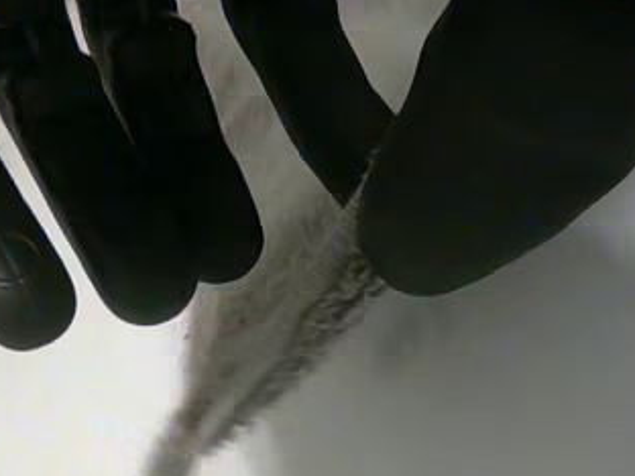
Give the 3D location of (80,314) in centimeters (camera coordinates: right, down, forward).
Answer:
(-11.2, 3.6, 36.7)

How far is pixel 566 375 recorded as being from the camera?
0.185m

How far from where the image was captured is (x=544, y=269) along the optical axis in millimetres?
204

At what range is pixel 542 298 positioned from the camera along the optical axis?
20.0cm

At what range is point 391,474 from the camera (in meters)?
0.201

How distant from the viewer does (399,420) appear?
0.683ft

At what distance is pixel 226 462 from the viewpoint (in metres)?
0.243

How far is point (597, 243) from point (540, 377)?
3.6 cm

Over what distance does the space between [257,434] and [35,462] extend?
13.7cm

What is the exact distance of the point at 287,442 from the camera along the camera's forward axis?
23.1 centimetres

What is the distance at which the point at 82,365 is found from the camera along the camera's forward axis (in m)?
0.340

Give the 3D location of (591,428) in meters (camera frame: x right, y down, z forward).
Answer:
(0.059, 0.041, 0.174)

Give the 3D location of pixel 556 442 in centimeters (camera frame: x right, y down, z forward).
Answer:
(5.2, 4.5, 17.8)

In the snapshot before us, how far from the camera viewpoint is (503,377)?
0.195m
